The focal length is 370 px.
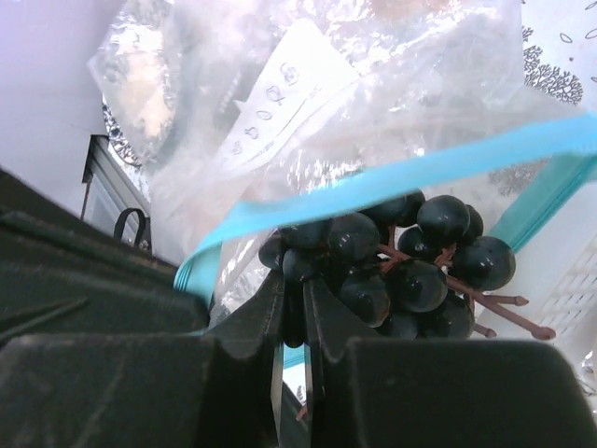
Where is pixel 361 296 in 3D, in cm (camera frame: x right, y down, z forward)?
(2.1, 2.2, 12.0)

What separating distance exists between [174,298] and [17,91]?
567mm

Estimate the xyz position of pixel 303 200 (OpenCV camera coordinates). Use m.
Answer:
(0.001, -0.007, 0.098)

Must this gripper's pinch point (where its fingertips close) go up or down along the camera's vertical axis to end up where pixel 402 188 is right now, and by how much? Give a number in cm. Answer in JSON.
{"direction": "up", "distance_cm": 2.9}

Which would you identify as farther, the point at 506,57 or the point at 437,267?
the point at 506,57

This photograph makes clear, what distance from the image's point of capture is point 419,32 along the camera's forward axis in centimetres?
25.2

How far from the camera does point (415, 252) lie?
5.36 inches

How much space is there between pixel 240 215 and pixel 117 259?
0.044 m

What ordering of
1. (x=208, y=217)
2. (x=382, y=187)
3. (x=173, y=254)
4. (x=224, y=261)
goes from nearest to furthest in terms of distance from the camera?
1. (x=382, y=187)
2. (x=224, y=261)
3. (x=208, y=217)
4. (x=173, y=254)

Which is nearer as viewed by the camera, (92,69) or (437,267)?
(437,267)

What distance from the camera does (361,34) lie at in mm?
281

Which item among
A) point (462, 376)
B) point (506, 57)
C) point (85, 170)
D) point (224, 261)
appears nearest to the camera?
point (462, 376)

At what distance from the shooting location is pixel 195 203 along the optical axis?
439 mm

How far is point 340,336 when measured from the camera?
0.261ft

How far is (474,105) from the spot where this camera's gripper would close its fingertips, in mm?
170

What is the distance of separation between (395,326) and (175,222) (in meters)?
0.397

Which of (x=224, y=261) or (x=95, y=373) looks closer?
(x=95, y=373)

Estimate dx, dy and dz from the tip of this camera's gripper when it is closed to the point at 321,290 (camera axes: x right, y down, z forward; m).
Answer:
(0.008, 0.000, -0.035)

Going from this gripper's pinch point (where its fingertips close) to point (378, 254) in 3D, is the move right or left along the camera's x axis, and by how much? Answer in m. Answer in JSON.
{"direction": "right", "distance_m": 0.031}

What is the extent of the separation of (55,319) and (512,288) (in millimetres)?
235

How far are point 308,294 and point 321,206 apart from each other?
3.2 centimetres

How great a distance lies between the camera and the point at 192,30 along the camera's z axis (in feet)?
1.385

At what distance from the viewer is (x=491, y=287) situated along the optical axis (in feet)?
0.428

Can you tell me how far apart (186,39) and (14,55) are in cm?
24.7

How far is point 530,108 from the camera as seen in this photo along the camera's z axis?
0.213 m

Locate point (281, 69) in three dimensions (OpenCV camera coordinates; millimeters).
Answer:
(-16, -146, 337)

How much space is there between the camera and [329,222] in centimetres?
12.8
